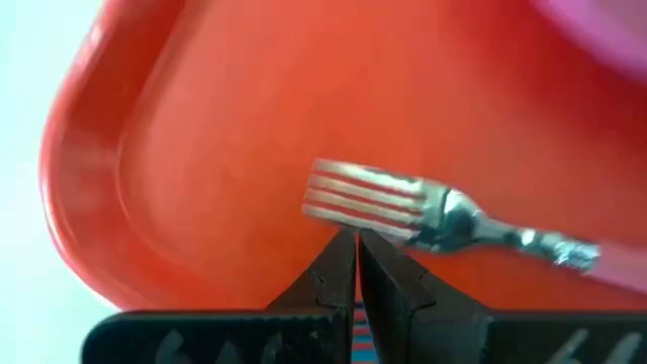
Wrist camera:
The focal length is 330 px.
[request] Can you tell me how I should move the hand, sideways, vertically and forward or back, to get to the tray at (220, 90)? Tell me briefly.
[reply] It needs 6.4 cm to the left, 4.4 cm up and 7.6 cm forward.
[request] Find: distance between gripper tips and the fork at (417, 210). Tell me briefly.
[reply] Around 4.8 cm to the fork at (417, 210).
